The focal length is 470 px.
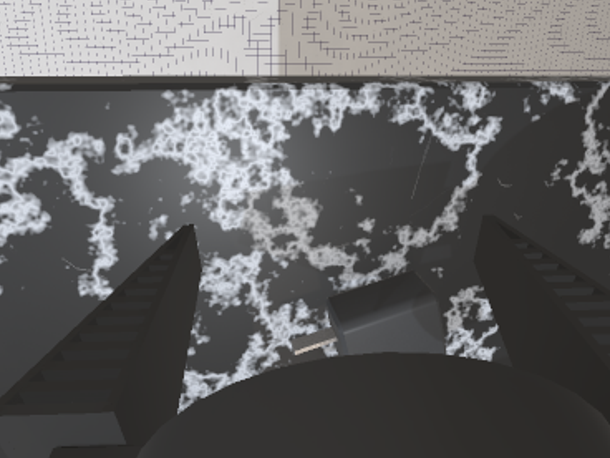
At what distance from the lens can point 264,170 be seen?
153 millimetres

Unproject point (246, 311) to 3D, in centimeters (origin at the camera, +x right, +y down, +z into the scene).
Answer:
(-2.1, 2.8, 17.2)

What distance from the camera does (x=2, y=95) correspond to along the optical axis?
127 mm

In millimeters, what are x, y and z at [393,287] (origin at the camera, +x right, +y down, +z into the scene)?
(31, 20, 170)

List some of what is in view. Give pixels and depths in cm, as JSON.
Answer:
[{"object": "charger", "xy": [382, 319], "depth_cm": 16.1}]

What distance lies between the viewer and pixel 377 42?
1.062 m

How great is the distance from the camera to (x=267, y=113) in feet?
0.477

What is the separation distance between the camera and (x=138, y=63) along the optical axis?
0.970 m

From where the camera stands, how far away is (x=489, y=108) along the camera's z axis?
0.530ft

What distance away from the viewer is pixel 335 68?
3.498 feet

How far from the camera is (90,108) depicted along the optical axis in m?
0.133
